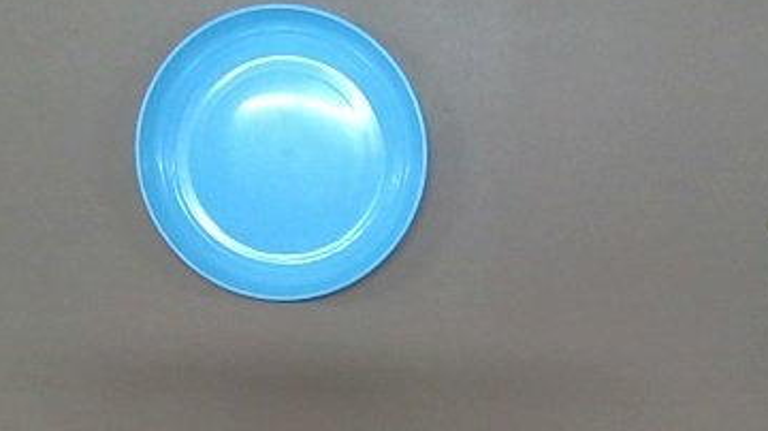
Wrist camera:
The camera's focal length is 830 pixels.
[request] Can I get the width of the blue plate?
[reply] ~8 inches
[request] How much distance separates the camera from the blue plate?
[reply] ~23 inches
